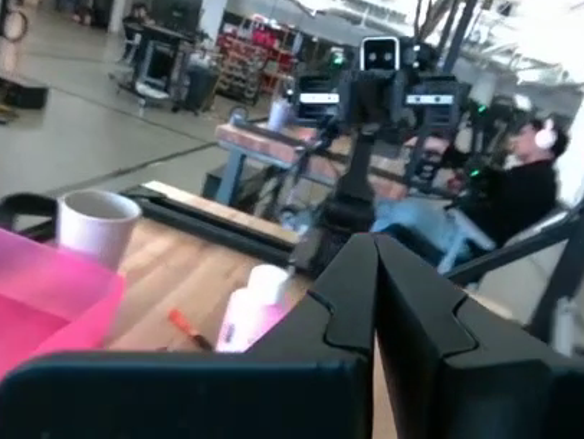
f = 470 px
Is the white cap at x=268, y=278 at a distance of at most 50 centimeters from the gripper's fingertips, in a straight line? Format: JSON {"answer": true}
So in this frame, is the gripper off to the left or the right of the pink bottle? Format: JSON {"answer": "right"}
Is 35 centimeters forward too far, in the sense that the gripper's fingertips would go past the pink bottle? Format: JSON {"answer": true}
